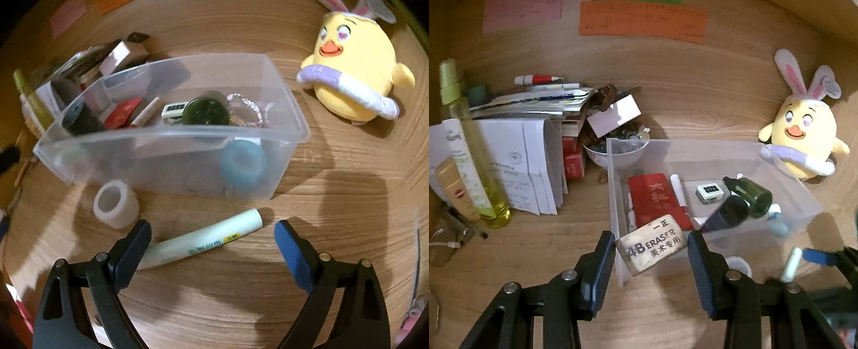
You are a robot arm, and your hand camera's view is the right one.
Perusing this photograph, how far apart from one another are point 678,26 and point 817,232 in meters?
0.416

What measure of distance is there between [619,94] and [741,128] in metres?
0.285

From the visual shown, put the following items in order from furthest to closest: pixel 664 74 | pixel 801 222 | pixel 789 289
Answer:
pixel 664 74 → pixel 801 222 → pixel 789 289

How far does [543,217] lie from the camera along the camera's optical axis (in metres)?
0.246

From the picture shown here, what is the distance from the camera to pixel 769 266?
7.95 inches

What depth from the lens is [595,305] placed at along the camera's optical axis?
64 mm

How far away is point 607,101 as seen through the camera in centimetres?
25.4

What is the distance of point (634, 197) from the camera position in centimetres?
25.9

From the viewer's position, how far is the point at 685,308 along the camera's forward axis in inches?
6.57

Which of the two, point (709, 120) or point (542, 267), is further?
point (709, 120)

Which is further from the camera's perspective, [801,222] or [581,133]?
[581,133]

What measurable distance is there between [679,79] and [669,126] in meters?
0.094

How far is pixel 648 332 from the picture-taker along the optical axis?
0.146 m

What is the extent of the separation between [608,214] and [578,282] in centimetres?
19.2

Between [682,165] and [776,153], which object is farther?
[776,153]

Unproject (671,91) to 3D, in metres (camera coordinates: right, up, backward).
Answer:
(0.049, 0.148, -0.344)

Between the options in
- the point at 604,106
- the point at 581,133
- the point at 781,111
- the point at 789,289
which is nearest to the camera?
the point at 789,289

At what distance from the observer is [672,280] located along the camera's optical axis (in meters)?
0.192

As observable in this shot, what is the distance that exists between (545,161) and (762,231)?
229mm

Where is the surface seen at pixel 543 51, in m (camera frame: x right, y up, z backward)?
(-0.163, 0.198, -0.258)

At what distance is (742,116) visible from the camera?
1.285 ft

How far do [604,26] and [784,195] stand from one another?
1.248 feet

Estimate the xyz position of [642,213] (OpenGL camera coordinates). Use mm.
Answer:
(-1, -45, -233)
